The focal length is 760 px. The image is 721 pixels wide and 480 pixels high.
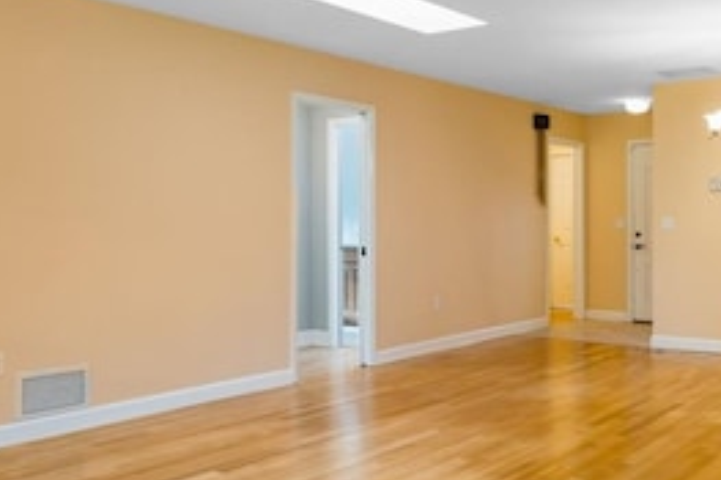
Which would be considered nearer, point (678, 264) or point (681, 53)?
point (681, 53)

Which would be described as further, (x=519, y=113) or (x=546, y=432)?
(x=519, y=113)

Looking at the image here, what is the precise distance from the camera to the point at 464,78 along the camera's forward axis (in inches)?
285

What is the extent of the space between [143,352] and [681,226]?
16.0ft

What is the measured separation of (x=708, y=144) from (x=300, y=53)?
3.88 m

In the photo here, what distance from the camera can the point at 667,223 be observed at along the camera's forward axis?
710 centimetres

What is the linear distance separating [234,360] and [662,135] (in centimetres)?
453

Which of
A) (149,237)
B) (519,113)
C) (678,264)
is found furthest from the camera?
(519,113)

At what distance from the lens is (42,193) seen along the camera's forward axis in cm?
494

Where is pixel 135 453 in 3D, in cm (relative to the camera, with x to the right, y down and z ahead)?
(-118, 117, 454)

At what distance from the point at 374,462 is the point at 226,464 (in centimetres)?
77

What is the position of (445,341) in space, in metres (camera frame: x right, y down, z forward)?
(0.90, 1.00, 7.55)

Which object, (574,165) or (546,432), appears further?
(574,165)

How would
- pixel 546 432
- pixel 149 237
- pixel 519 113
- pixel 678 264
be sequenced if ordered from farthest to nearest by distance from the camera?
pixel 519 113, pixel 678 264, pixel 149 237, pixel 546 432

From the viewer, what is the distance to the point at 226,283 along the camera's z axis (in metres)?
5.85

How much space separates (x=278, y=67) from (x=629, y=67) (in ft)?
9.77

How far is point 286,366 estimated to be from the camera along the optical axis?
6213mm

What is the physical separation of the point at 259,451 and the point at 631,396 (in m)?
2.62

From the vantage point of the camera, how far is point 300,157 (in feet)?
26.5

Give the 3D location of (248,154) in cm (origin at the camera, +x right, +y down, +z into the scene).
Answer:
(-78, -64, 592)

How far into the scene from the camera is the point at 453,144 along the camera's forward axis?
299 inches

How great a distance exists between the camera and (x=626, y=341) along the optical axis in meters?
7.60

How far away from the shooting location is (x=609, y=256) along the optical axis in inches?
362
